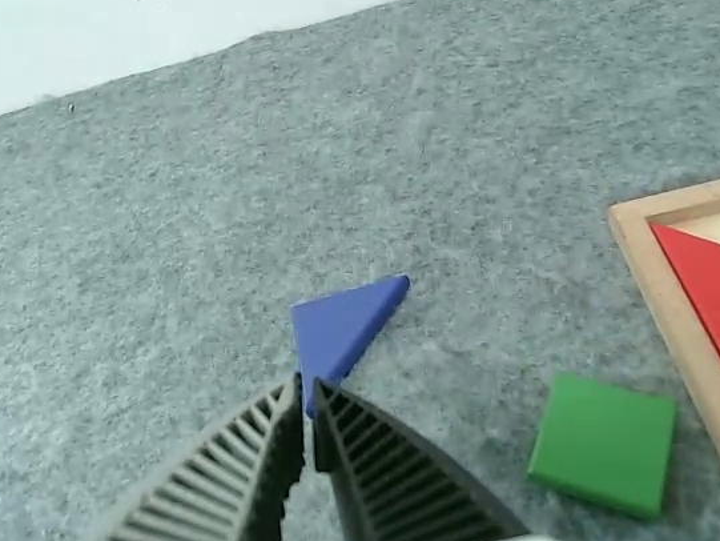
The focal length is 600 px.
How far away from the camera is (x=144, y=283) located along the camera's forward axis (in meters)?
0.259

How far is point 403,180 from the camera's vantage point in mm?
271

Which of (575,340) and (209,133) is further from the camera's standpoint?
(209,133)

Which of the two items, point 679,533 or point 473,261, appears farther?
point 473,261

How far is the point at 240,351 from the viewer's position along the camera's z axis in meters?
0.231

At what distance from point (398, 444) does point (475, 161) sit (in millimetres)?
187

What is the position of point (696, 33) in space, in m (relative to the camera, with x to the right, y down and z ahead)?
(0.155, -0.109, 0.284)

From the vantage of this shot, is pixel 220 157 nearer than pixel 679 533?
No

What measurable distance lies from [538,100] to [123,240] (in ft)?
0.659

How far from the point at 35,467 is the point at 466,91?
0.795 feet

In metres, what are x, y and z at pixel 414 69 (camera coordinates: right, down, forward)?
(0.028, -0.101, 0.310)

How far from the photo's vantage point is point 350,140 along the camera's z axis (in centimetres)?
29.0

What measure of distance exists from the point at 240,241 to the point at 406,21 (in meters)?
0.160

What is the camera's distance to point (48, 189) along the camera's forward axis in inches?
12.41

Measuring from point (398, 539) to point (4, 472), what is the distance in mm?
193

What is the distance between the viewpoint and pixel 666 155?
24.8 centimetres

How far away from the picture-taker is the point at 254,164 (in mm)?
291

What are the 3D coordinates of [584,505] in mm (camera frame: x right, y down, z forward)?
(66, 69, 177)

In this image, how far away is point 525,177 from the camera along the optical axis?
0.260 meters

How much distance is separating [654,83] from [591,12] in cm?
6.0

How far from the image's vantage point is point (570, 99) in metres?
0.277
